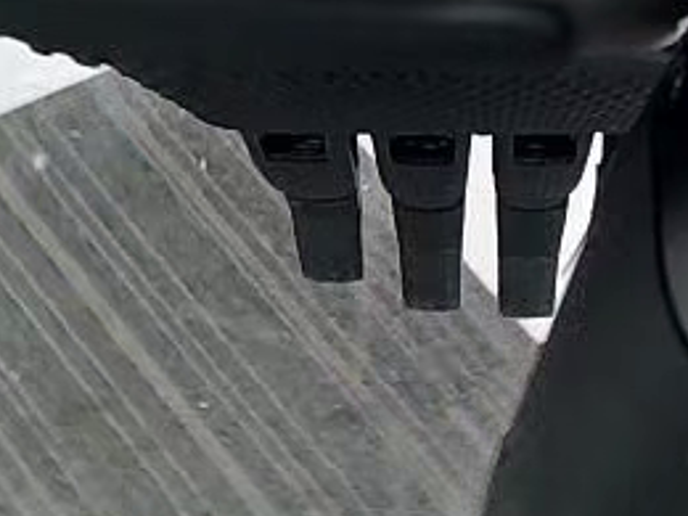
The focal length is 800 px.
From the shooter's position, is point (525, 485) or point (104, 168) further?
point (104, 168)

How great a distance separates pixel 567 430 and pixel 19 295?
2.071 feet

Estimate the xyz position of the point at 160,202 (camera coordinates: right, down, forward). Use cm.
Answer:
(-14.4, -4.4, 69.2)

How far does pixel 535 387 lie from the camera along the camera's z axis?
84 mm

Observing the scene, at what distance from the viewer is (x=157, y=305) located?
65.2 centimetres

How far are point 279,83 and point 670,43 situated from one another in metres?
0.034

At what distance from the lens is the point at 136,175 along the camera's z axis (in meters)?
0.702

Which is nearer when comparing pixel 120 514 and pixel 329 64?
pixel 329 64

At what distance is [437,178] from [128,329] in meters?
0.558

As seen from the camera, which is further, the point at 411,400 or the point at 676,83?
the point at 411,400

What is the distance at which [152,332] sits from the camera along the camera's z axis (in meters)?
0.643

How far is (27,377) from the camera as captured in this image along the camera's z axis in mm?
627

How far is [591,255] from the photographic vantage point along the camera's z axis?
0.073 metres

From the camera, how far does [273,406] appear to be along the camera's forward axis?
62.0 cm

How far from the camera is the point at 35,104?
2.383 feet

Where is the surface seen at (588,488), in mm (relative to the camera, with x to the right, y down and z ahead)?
(24, 23, 76)

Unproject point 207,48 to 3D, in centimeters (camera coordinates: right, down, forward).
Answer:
(-1.0, -1.7, 6.8)

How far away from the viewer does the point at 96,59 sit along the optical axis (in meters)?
0.072

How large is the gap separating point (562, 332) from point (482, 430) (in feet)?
1.828

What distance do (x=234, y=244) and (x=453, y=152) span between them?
57.7 centimetres

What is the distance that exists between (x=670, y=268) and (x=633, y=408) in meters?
0.014
